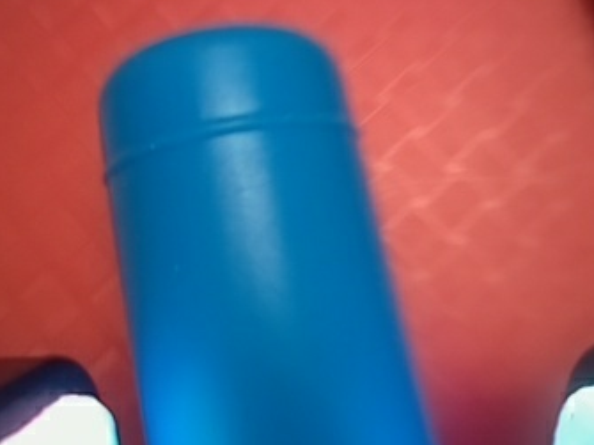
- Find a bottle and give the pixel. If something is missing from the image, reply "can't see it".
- 268,359
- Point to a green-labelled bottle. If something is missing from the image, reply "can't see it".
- can't see it
